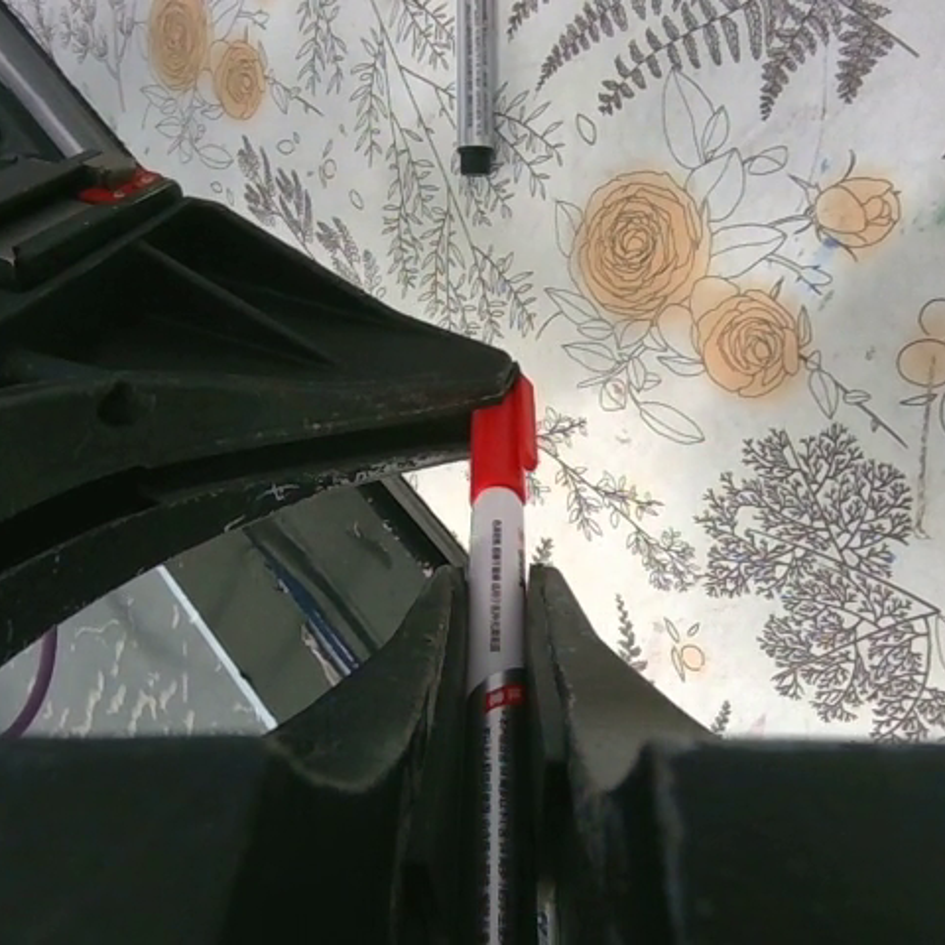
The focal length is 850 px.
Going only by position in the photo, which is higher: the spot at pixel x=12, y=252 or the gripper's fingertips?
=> the spot at pixel x=12, y=252
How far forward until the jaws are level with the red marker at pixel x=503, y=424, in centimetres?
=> 4.2cm
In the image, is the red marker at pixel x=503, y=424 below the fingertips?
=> no
